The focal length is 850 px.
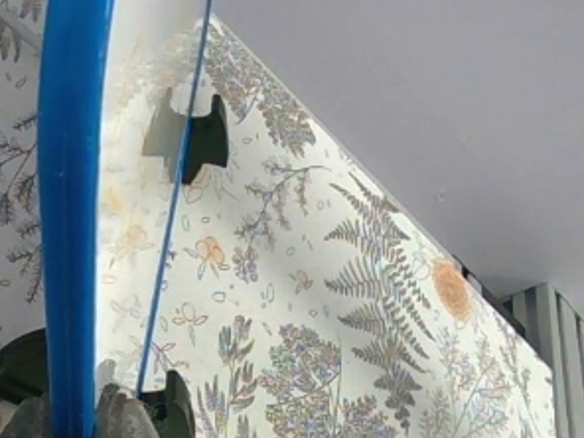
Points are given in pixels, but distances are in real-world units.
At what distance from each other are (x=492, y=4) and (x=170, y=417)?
0.356 m

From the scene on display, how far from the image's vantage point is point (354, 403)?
0.429 m

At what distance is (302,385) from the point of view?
40.0cm

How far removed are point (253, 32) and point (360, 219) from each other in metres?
0.131

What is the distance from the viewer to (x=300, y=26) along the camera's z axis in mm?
536

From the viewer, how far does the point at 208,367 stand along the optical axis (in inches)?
13.91

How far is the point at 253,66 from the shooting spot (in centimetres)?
49.5

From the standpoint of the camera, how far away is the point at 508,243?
0.683 m

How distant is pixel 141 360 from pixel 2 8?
15.6 cm

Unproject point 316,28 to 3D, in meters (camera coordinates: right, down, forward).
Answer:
(0.011, -0.113, 0.538)

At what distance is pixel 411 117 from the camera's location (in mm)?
594

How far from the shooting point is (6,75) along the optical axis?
1.086 feet

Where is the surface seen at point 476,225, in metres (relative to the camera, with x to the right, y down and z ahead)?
(0.129, 0.007, 0.667)

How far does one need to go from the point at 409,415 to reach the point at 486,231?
0.240m

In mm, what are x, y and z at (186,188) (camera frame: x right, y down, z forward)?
(-50, -14, 396)

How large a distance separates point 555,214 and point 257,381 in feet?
1.158

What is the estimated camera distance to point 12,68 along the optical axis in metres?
0.335
